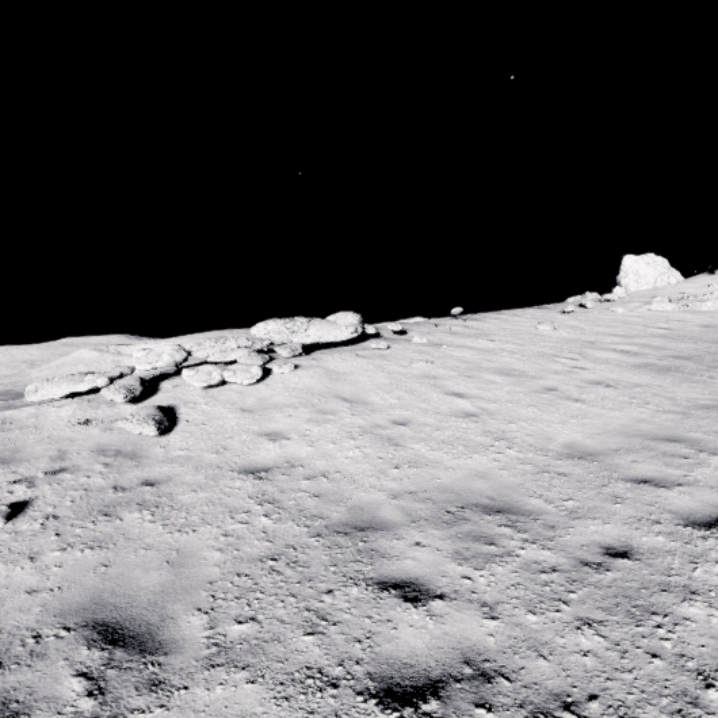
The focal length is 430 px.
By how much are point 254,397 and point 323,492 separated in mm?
3822

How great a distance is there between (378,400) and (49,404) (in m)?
6.71

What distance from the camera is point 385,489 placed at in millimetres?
5926

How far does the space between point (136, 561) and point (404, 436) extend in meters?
4.35

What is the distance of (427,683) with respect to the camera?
2.91m

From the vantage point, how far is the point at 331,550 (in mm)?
4526

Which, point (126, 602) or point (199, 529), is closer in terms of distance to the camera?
point (126, 602)

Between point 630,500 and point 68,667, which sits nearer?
point 68,667

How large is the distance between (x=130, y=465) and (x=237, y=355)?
4.96 m

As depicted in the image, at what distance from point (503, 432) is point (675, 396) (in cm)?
485

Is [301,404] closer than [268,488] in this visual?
No

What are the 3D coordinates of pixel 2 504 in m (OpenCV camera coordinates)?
(-4.26, 1.77, 5.34)

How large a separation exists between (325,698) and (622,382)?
1005cm

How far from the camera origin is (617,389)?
975 centimetres

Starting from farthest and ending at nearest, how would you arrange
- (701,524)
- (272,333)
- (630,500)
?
(272,333), (630,500), (701,524)

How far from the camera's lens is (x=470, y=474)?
6.30 m

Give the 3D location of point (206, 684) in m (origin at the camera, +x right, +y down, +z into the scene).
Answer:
(-1.07, 2.30, 2.97)

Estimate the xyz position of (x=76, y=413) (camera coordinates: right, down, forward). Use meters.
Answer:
(-5.46, 1.11, 8.69)

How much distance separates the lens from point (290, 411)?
8446 mm

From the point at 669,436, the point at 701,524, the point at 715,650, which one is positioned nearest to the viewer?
the point at 715,650

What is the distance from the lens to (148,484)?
6071 mm

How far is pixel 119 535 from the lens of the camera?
15.9ft

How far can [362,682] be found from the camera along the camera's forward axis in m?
2.94
